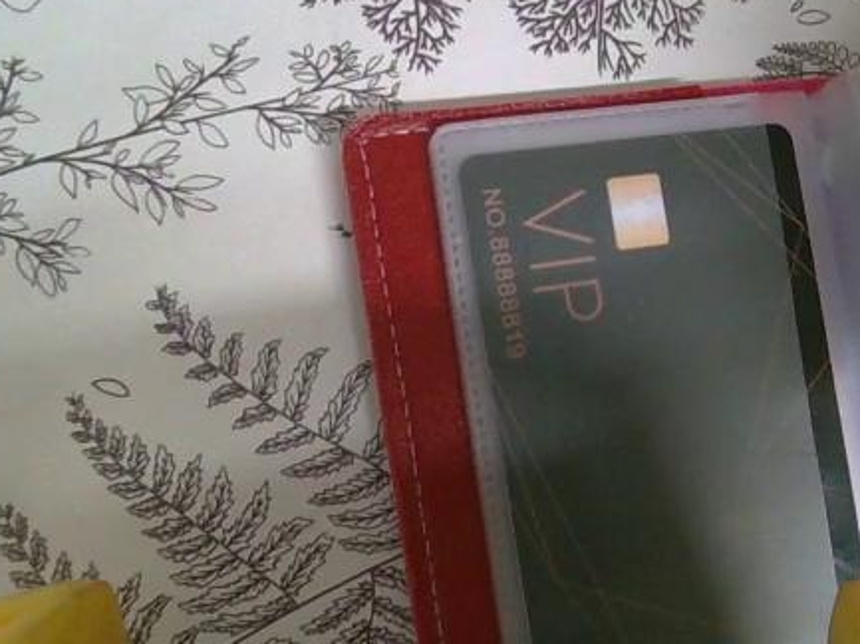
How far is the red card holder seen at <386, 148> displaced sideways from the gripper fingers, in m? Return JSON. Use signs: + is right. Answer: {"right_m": -0.017}
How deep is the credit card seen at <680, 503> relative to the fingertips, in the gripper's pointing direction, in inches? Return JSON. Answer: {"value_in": 0.9}
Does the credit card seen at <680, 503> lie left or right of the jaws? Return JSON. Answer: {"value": "right"}
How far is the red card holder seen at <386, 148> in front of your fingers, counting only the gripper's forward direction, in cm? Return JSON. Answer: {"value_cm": 4.4}
